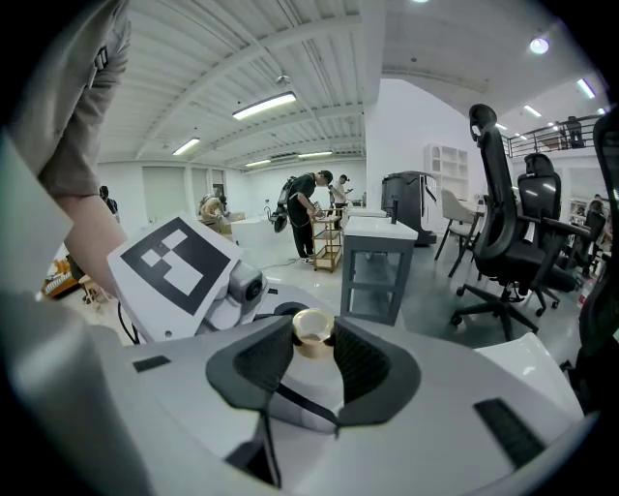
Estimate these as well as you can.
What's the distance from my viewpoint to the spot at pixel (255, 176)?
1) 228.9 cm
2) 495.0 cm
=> 2) 495.0 cm
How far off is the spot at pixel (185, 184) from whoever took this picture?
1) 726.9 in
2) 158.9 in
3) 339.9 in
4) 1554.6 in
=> 2) 158.9 in
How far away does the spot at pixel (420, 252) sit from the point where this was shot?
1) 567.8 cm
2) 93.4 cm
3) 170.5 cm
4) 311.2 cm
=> 3) 170.5 cm
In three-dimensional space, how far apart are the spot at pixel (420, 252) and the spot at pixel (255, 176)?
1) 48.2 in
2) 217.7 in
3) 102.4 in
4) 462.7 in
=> 2) 217.7 in
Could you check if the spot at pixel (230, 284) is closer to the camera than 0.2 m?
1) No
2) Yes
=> 2) Yes
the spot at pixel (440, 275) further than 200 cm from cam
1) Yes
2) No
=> 2) No
